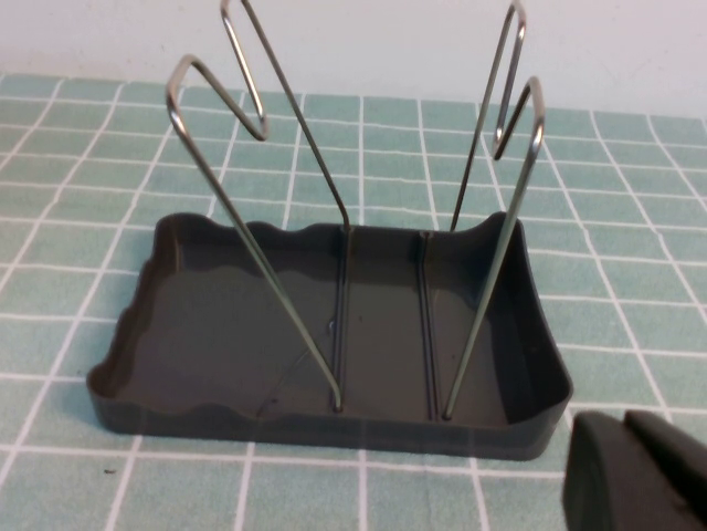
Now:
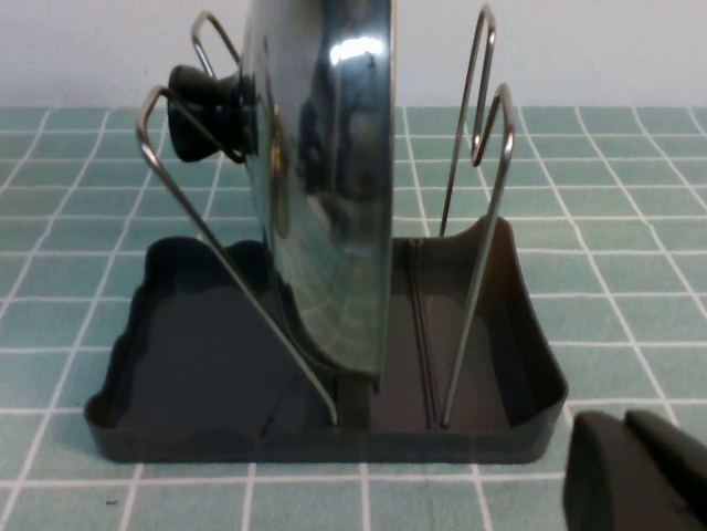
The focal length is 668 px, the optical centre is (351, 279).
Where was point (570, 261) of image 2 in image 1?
[578, 264]
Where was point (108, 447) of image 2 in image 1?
[108, 417]
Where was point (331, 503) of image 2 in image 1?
[329, 488]
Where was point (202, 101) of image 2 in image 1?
moved
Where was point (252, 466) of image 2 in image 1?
[251, 445]
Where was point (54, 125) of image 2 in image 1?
[67, 95]
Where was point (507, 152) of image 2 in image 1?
[535, 144]
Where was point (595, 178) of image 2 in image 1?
[606, 184]
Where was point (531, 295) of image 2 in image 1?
[540, 296]
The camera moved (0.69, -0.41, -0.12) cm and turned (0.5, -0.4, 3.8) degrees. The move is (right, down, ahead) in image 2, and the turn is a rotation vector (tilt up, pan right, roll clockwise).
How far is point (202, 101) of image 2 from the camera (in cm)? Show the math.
In image 1: it moved, so can't triangulate
Estimated depth ≈ 27.0 cm
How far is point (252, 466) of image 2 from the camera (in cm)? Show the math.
In image 1: (251, 445)
Lens distortion: small
Without the rotation = (251, 445) rotated by (-0.5, 0.4, -3.8) degrees = (267, 457)
Shift in x = 267 - 252 = 15 px
Pixels from centre = 267 - 351 = -84 px
Depth = (focal length × move right - pixels from centre × move ahead) / shift = (668 × 0.69 - (-84) × (-0.12)) / 15 = (460.92 - 10.08) / 15 = 450.84 / 15 = 30.1 cm
